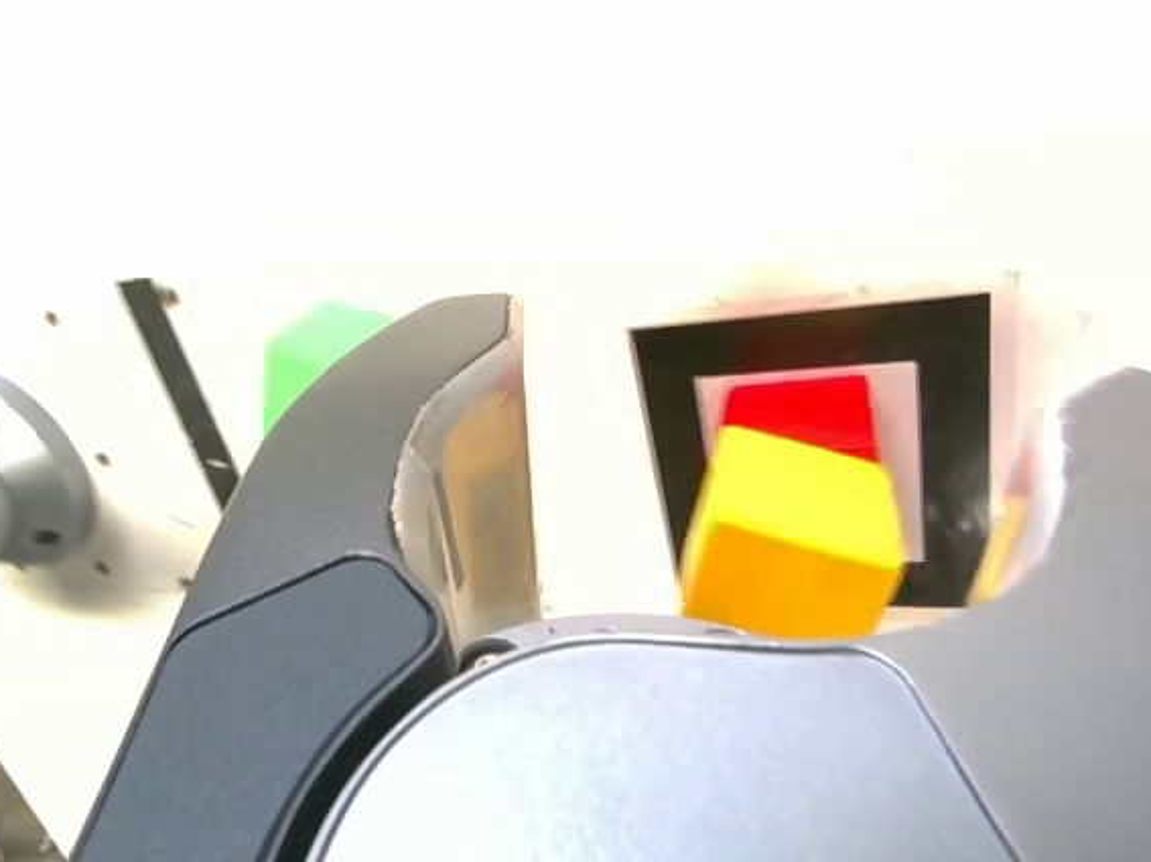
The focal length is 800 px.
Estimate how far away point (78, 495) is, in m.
0.349
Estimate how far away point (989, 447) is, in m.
0.223
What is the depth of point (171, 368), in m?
0.307
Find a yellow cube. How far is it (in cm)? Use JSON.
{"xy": [792, 534], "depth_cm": 16.3}
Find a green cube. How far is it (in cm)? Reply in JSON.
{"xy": [311, 353], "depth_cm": 23.8}
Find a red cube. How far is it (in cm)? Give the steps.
Location: (802, 410)
Endpoints: (730, 385), (872, 417)
Apparent size = sqrt((872 - 730)**2 + (417 - 385)**2) = 146 px
Real size ~ 4.2 cm
Distance from the camera = focal length * real size / apparent size = 800 * 4.2 / 146 = 23.0 cm
